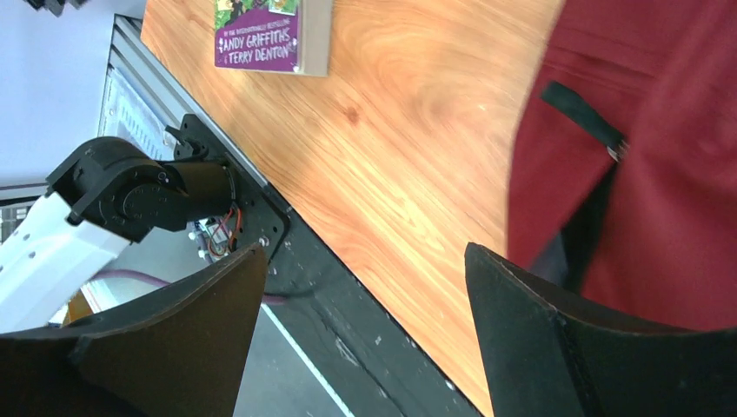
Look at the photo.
Operator: Say the depth of the spot at pixel (x=508, y=21). I need it in inches. Spell it out.
Robot: nine inches
Operator: What's the distance from my viewpoint to the spot at pixel (x=380, y=154) (inches)? Spell it out.
Robot: twelve inches
Operator: Compare the depth of the spot at pixel (x=727, y=228) and the spot at pixel (x=435, y=71); which is closer to the camera?
Robot: the spot at pixel (x=727, y=228)
Operator: Guess how far the spot at pixel (x=711, y=217) is from the lens. I need it in inches. Spell it out.
Robot: seven inches
